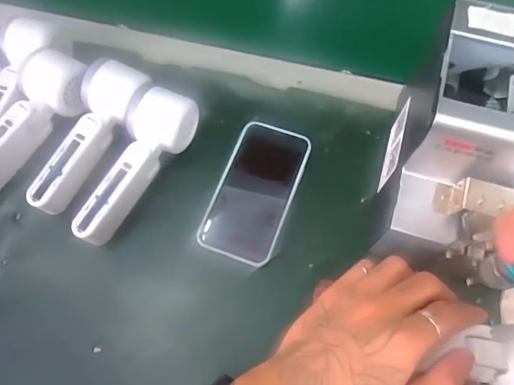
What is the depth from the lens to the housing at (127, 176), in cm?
39.3
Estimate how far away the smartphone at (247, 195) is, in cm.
39.6
